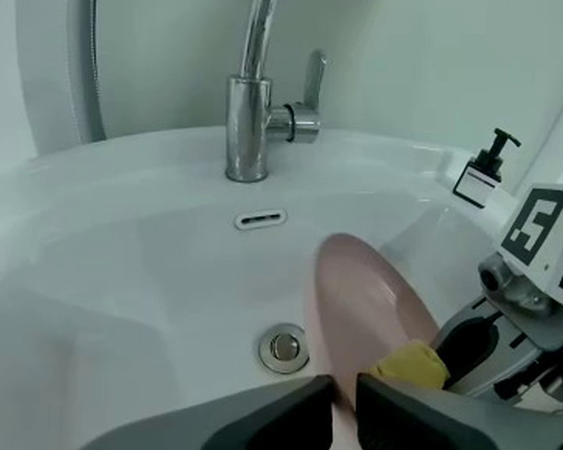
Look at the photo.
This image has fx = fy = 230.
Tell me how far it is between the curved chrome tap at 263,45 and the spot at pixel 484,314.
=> I'd say 294 millimetres.
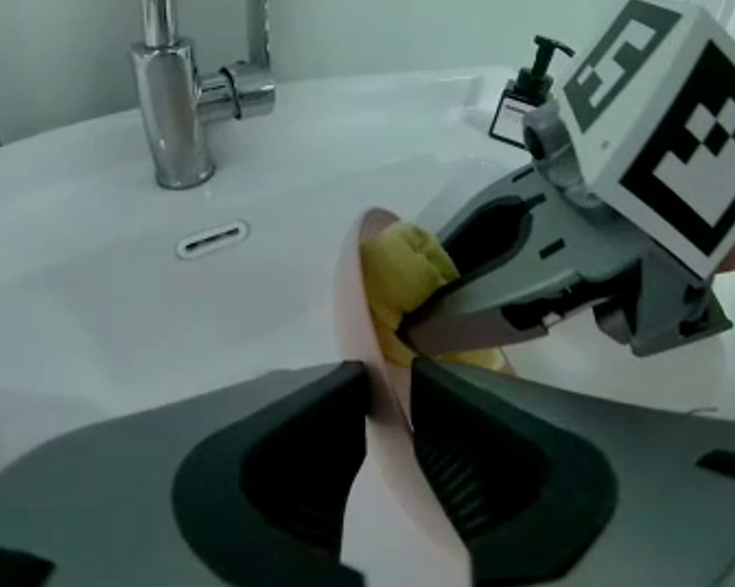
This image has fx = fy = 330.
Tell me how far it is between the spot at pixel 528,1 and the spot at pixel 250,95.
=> I'd say 686 millimetres.
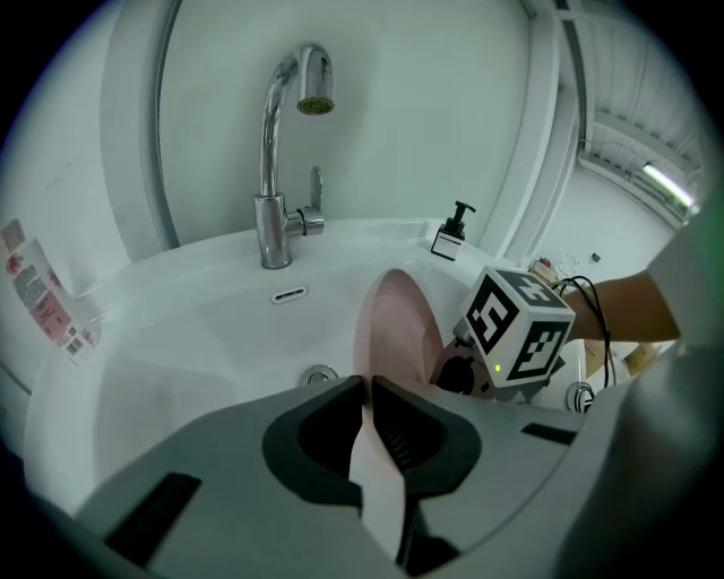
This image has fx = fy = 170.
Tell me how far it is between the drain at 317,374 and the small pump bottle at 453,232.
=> I'd say 415 millimetres.
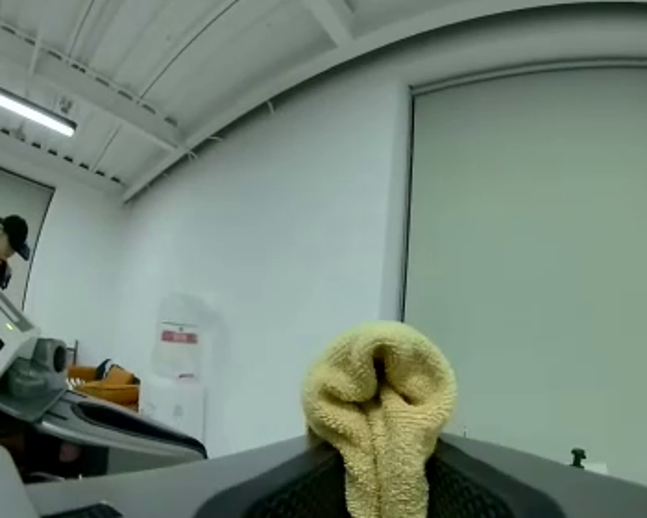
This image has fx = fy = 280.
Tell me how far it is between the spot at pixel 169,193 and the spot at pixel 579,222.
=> I'd say 3429 millimetres.
